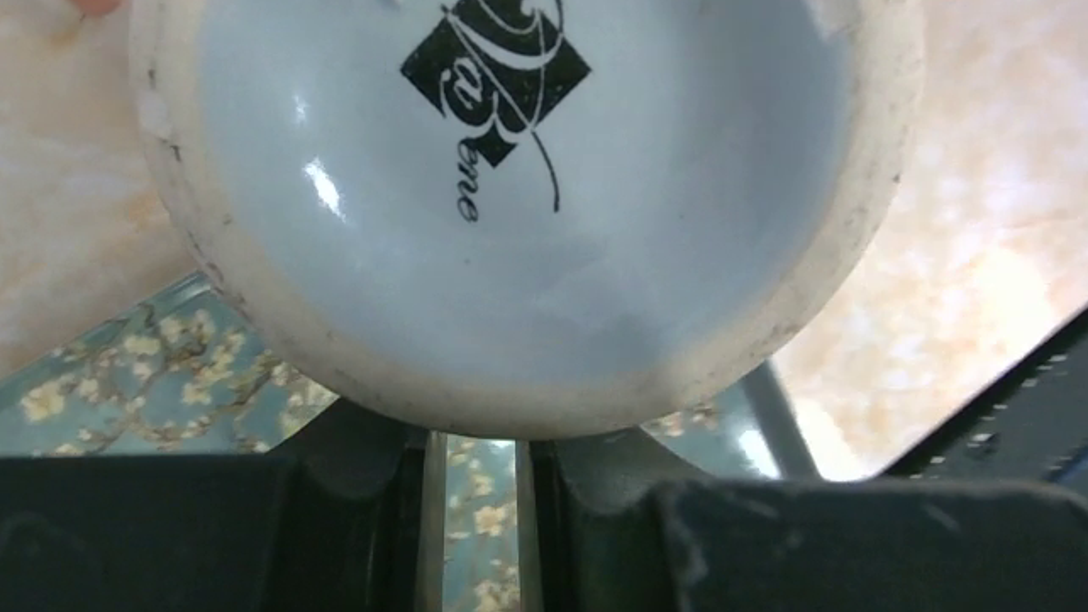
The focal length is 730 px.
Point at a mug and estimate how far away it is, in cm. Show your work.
Location: (524, 61)
Opposite edges: (144, 133), (907, 133)
Apparent size = 907 − 144 = 763 px
True size ≈ 7.5 cm
Distance from the camera = focal length × true size / apparent size = 730 × 7.5 / 763 = 7.2 cm
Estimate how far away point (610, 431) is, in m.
0.084
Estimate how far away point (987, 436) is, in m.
0.402
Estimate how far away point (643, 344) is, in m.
0.072
